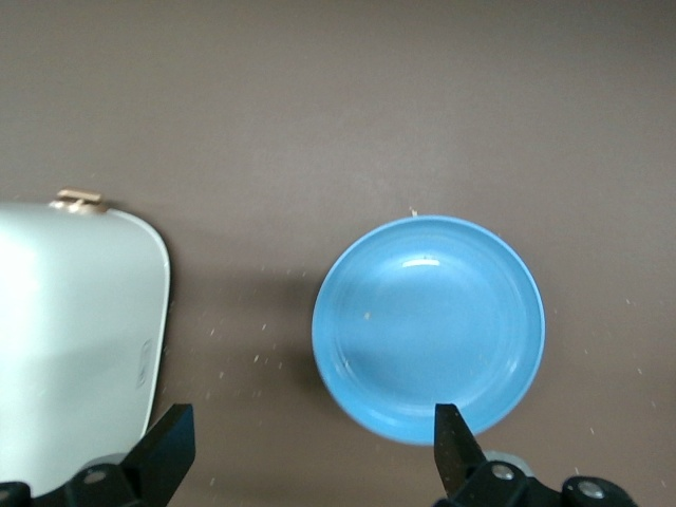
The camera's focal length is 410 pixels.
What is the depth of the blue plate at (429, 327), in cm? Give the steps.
Real size ≈ 19.8 cm
Edges: (315, 356), (542, 301)
Apparent size = √((542 − 315)² + (356 − 301)²) = 234 px
Depth = focal length × real size ÷ apparent size = 410 × 19.8 ÷ 234 = 34.7 cm
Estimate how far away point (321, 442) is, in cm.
38.3
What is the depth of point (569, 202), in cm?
36.6
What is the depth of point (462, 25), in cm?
35.4
